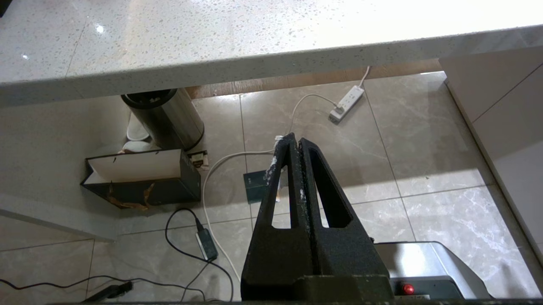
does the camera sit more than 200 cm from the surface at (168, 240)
Nope.
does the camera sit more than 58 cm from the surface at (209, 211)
Yep.
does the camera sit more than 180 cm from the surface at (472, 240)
Nope.
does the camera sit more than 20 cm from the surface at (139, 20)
Yep.
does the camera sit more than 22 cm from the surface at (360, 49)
Yep.
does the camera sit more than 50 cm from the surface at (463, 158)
Yep.
